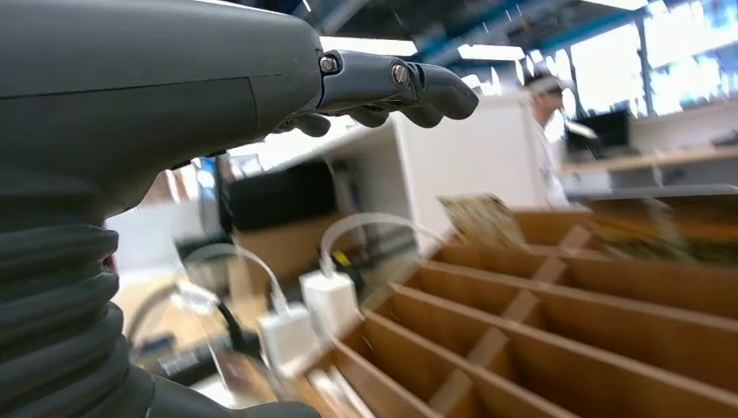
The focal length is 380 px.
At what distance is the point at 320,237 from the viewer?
0.70 m

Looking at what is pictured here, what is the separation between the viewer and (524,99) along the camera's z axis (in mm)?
436

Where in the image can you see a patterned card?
(483, 219)

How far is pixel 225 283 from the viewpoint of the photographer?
663 mm
